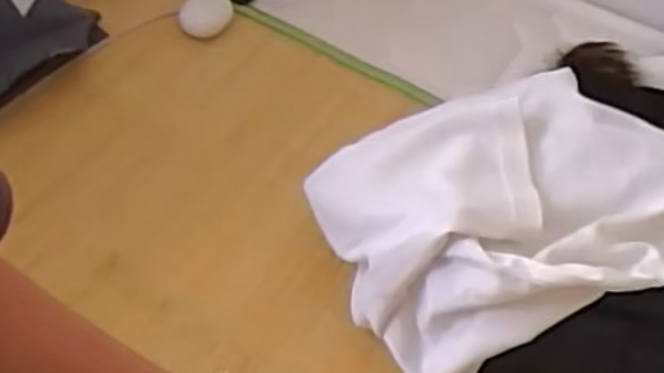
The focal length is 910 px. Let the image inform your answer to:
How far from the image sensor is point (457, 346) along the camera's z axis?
63.4 cm

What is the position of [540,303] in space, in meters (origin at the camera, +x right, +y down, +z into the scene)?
(0.140, 0.078, 0.611)

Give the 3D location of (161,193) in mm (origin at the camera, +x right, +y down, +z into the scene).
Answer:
(-148, 6, 795)

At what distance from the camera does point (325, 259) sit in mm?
747

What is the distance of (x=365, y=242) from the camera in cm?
65.2

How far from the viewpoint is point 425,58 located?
95.2 cm

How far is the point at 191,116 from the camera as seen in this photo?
85.2 centimetres

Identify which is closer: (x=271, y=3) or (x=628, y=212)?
(x=628, y=212)

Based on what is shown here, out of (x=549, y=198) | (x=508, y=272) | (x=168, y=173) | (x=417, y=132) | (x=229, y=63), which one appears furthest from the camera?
(x=229, y=63)

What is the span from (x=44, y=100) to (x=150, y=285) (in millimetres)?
239

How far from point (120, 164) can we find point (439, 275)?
1.094 feet

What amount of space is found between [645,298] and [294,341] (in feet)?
0.836

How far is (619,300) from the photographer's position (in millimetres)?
608

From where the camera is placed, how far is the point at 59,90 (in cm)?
87.7

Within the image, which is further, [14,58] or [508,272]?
[14,58]

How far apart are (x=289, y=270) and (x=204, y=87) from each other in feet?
0.753

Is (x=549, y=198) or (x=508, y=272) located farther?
(x=549, y=198)

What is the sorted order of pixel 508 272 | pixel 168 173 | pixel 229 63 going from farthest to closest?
pixel 229 63, pixel 168 173, pixel 508 272

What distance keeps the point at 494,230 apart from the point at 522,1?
1.423 feet

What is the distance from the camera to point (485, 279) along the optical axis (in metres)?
0.593

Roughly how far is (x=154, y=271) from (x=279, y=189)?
0.417 ft

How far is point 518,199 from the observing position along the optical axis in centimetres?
63.0

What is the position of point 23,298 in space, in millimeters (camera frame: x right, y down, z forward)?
(-157, 57, 466)
